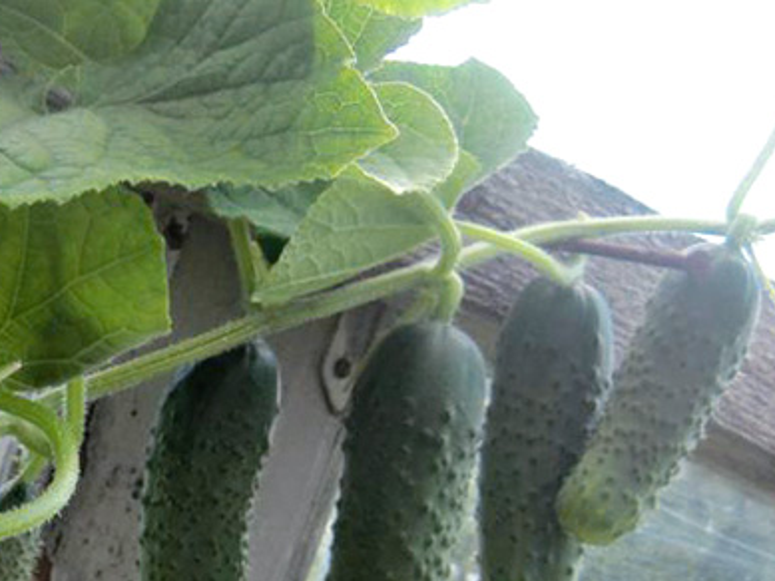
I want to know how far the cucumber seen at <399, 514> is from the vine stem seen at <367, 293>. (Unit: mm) 71 mm
